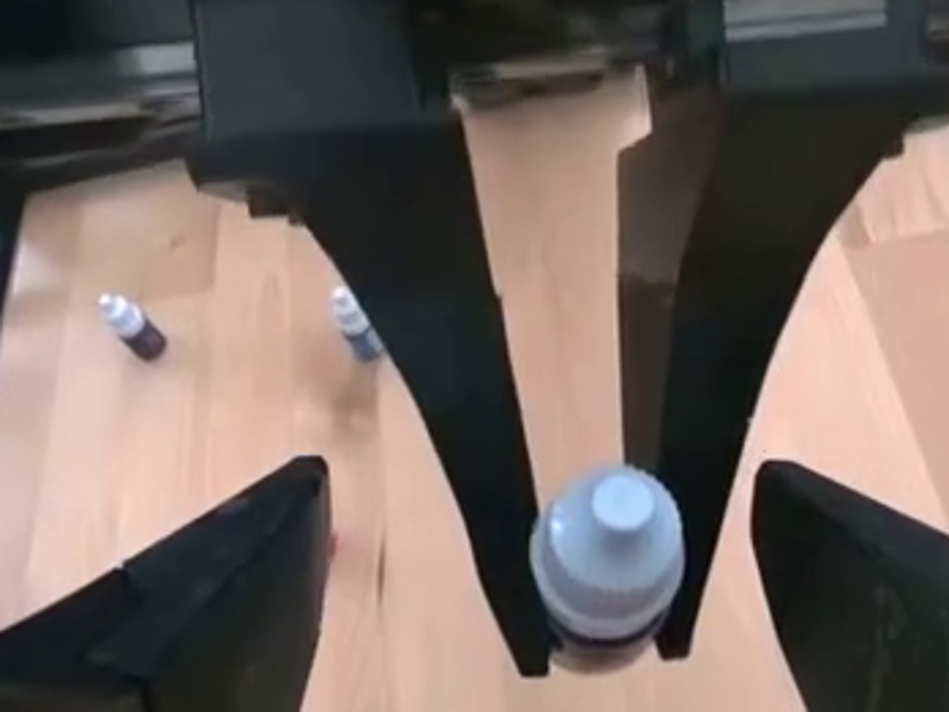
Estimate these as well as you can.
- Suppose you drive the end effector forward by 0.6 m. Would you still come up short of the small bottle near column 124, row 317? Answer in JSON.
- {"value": false}
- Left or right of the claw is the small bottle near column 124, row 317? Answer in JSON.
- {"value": "left"}
